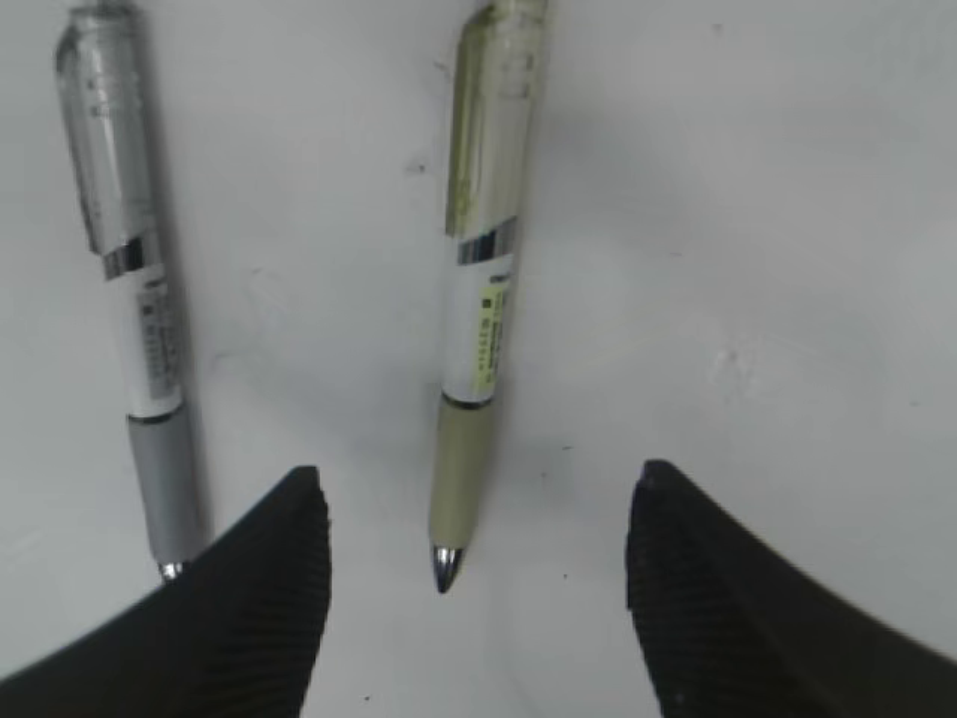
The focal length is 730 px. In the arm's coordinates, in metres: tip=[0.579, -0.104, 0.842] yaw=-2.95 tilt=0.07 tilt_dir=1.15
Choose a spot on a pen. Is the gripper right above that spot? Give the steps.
Pen: pixel (500, 44)
Going straight down, the gripper lands at: (478, 361)
Gap right in the picture ≈ 0.003 m
Gap up in the picture ≈ 0.063 m
Picture right, in the arm's axes = (cos(yaw), sin(yaw)) = (cos(-2.95), sin(-2.95)) = (-0.982, -0.190)
Picture up, in the arm's axes = (-sin(yaw), cos(yaw)) = (0.190, -0.982)
Move = gap right × picture right + gap up × picture up = 0.003 × (-0.982, -0.190) + 0.063 × (0.190, -0.982) = (0.009, -0.062) m
Goal = tip + move = (0.579, -0.104) + (0.009, -0.062) = (0.588, -0.166) m
Length of the move = √(0.009² + (-0.062)²) = 0.063 m
Lined up (within 0.02 m)? 0.063 ≥ 0.02, so no
